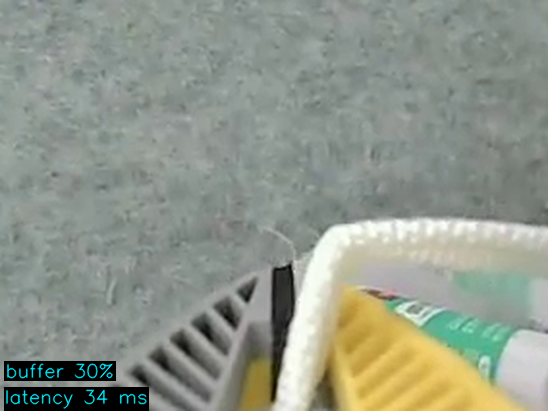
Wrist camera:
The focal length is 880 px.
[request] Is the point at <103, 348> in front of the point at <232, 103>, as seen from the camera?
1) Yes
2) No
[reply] 1
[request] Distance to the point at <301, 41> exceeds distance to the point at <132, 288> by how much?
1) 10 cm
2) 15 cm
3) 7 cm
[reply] 3
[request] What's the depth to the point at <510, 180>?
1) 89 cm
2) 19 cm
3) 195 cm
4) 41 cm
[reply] 4
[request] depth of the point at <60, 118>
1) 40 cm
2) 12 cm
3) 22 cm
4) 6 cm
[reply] 1
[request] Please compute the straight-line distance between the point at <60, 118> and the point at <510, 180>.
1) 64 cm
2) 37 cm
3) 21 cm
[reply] 3
